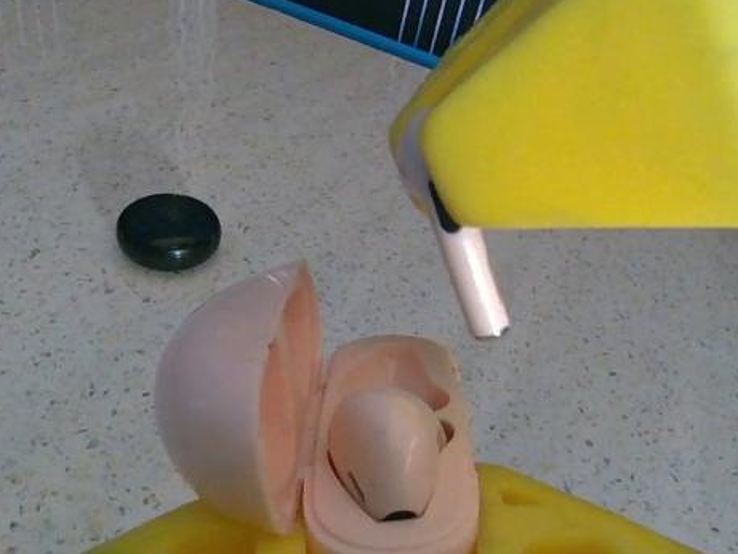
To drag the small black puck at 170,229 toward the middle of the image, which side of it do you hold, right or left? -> right
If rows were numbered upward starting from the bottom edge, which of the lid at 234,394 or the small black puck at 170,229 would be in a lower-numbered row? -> the lid
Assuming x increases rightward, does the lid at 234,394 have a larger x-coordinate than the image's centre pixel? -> no
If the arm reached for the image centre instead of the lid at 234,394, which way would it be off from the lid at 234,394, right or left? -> right
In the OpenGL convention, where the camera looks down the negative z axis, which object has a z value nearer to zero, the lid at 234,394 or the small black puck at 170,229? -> the lid
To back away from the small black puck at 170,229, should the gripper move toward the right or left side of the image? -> right
